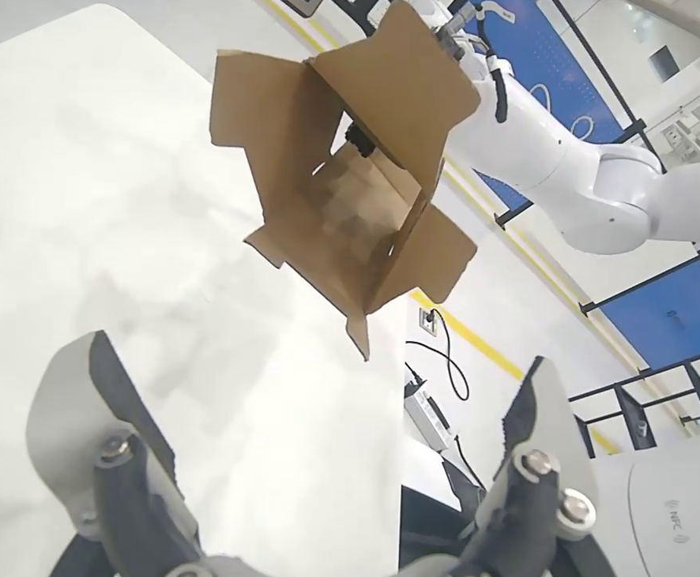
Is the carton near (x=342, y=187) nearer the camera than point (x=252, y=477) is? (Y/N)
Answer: Y
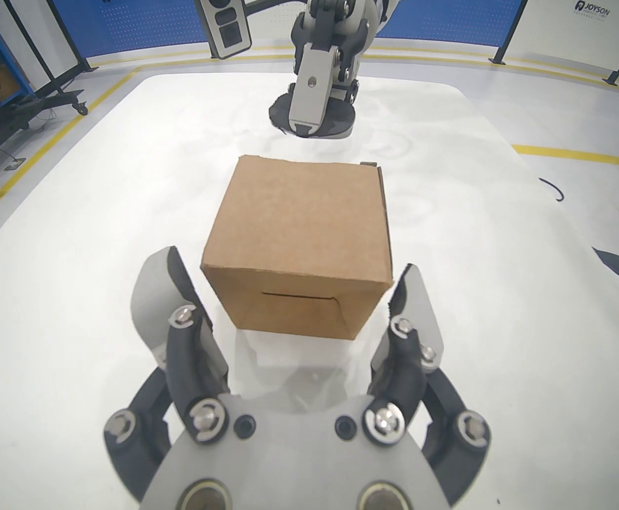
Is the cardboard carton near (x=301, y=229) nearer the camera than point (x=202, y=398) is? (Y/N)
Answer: N
